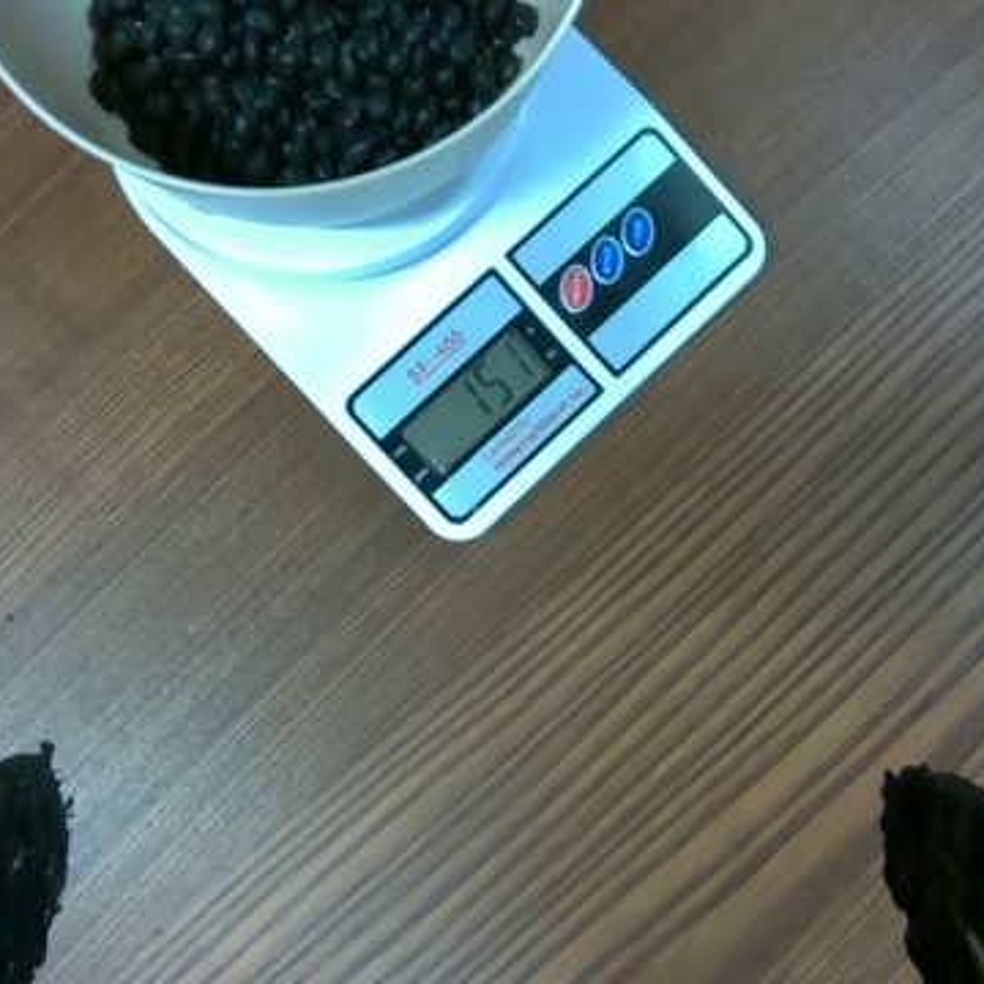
Please tell me how far I should go up or down in the end effector's frame to center on the white bowl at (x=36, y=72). I need it in millimetres. Tell me briefly. A correction of 70 mm up.
Horizontally speaking, is the white bowl right of the tool tip? (yes/no) no
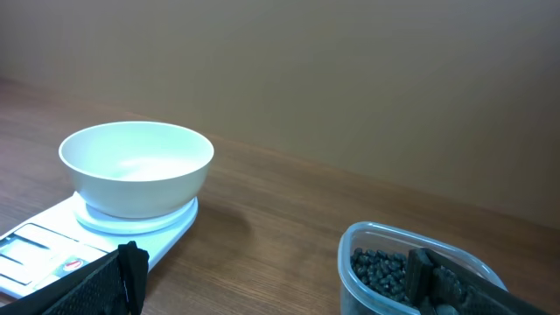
Horizontally speaking, is the white bowl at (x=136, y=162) right of the tool tip? (yes/no) no
